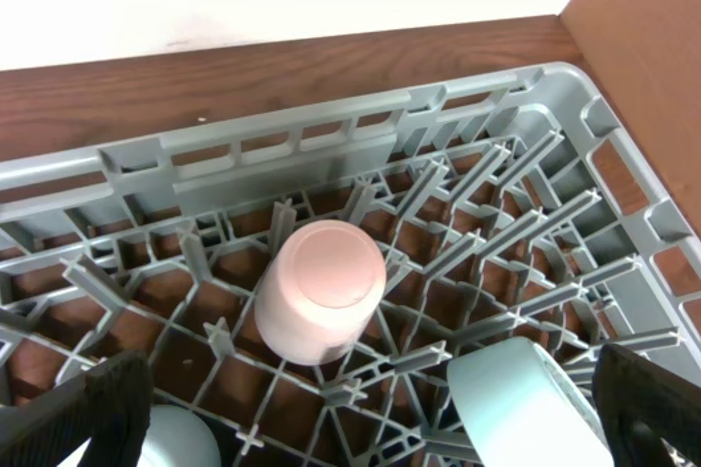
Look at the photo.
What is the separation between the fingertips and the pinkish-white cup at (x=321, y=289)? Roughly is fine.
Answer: 5 in
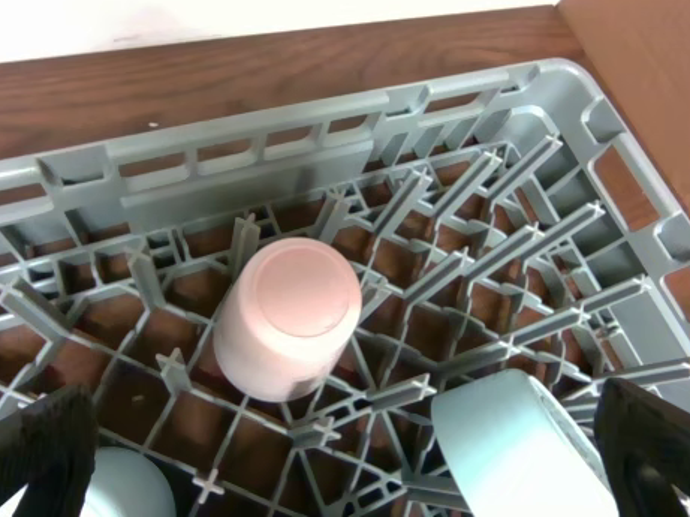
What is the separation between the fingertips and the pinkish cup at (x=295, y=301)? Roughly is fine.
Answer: 5 in
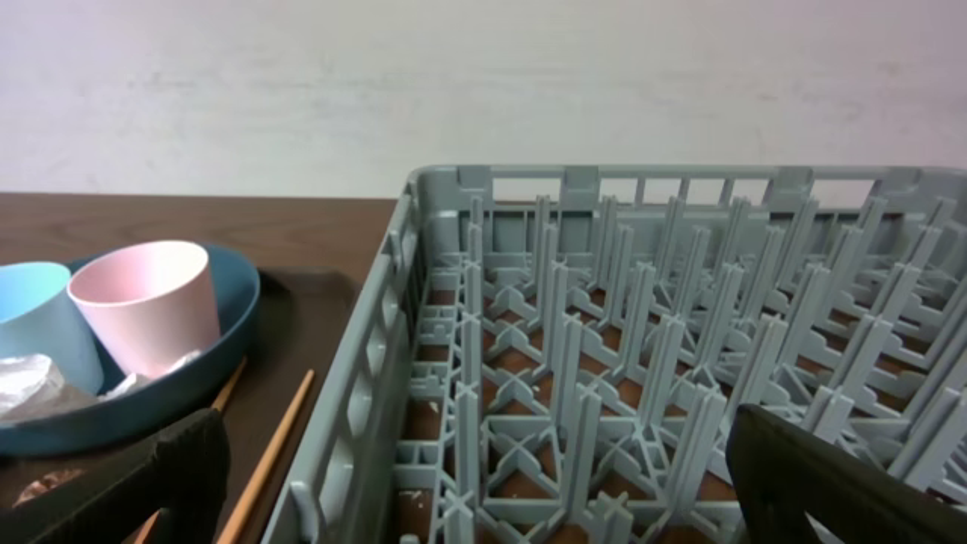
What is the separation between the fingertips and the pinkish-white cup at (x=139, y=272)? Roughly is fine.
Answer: 12 in
